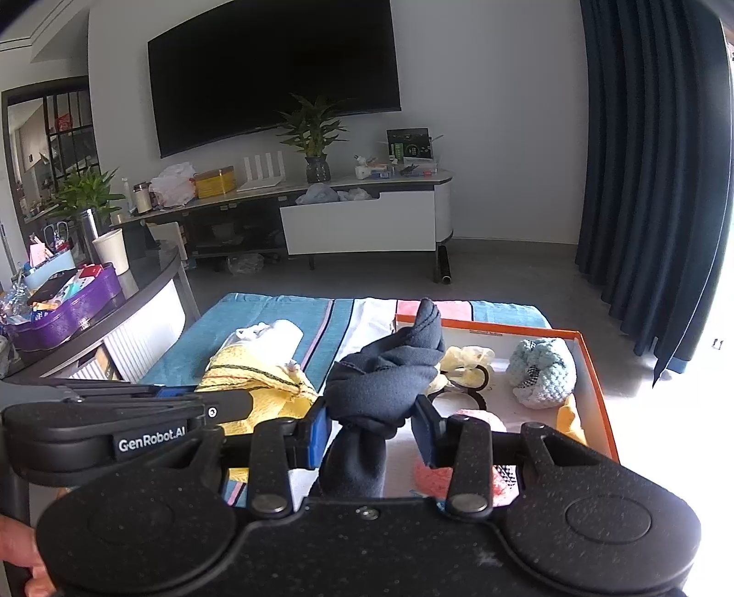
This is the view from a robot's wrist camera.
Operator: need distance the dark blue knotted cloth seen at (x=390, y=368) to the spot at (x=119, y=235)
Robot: ~84.9 centimeters.
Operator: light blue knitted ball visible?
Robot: Yes.
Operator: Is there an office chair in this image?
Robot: No.
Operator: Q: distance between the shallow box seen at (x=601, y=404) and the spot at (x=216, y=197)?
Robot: ~171.1 centimeters.
